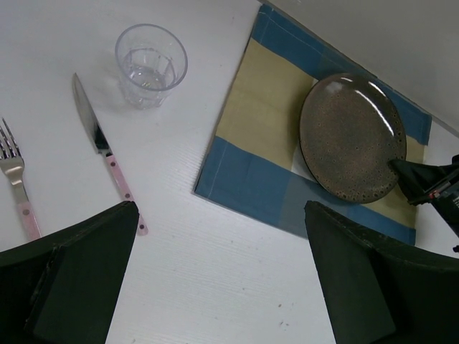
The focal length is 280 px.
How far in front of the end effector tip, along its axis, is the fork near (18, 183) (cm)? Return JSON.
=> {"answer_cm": 12.2}
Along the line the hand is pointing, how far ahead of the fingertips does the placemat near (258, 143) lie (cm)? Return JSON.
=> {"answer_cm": 25.0}
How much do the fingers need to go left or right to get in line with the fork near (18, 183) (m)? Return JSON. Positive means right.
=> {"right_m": -0.248}
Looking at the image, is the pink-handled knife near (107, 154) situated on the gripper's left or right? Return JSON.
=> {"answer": "left"}
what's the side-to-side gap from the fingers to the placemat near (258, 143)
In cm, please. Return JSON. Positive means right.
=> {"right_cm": 5.1}
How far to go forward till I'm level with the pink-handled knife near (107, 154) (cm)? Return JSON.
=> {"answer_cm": 17.6}
